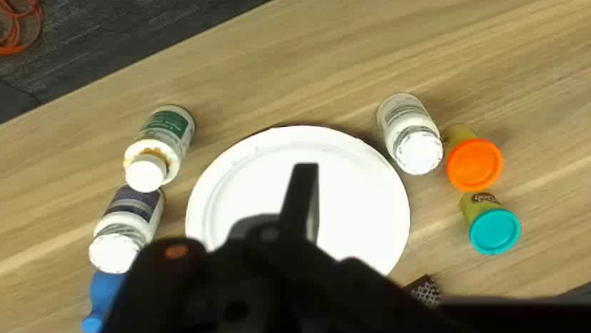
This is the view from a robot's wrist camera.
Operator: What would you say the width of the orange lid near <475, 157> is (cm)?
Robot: 5.4 cm
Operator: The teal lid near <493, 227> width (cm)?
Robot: 4.9 cm
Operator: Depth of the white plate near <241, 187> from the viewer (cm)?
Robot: 49.3 cm
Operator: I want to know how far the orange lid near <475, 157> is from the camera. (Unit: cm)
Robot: 47.3 cm
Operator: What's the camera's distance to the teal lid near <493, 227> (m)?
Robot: 0.511 m
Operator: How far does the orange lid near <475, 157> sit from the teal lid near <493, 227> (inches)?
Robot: 3.3 in
